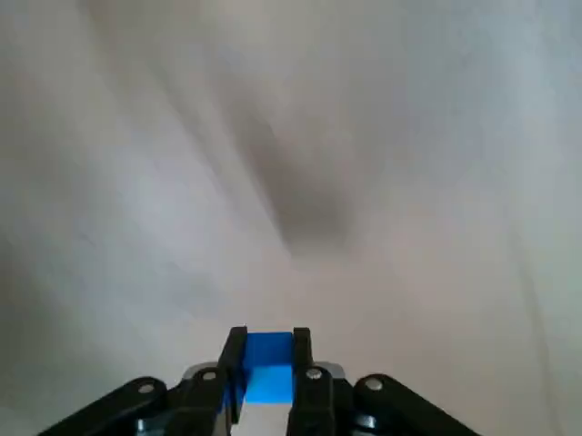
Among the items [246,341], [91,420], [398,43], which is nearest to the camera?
[91,420]

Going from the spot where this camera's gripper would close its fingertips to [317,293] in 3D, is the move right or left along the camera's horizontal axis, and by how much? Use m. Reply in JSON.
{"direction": "right", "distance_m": 0.024}

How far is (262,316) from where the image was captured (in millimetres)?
219

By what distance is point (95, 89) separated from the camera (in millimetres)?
160

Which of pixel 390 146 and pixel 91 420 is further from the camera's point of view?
pixel 390 146

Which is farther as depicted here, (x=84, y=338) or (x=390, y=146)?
(x=84, y=338)

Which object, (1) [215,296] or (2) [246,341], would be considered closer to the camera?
(2) [246,341]

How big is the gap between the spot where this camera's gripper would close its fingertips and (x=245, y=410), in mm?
126

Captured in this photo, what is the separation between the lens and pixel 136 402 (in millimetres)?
96

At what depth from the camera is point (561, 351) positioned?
261mm

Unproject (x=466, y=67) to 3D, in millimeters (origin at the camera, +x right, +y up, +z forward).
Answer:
(86, 75, 171)

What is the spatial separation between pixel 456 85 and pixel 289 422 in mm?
169

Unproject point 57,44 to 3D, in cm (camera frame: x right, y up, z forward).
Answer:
(-10.2, 7.6, 15.2)

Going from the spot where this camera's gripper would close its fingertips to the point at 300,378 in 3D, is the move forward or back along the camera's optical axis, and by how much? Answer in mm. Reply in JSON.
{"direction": "back", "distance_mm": 50}

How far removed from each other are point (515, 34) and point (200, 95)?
0.153 meters

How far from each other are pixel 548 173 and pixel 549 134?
22 mm

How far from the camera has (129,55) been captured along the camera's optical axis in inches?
6.15

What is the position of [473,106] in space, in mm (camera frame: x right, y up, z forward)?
(93, 58, 179)

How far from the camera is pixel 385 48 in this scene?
0.165 metres

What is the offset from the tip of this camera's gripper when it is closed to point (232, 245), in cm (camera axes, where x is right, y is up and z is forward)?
(-2.5, 4.0, 4.2)

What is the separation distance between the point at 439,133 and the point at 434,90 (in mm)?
22

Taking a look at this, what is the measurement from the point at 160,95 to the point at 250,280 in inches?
4.31

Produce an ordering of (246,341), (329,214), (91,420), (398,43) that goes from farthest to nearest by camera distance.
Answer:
1. (329,214)
2. (398,43)
3. (246,341)
4. (91,420)

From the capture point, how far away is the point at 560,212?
0.209 metres

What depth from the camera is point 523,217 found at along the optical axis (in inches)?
8.19

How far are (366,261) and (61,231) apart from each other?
0.553ft

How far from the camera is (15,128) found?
0.534 ft
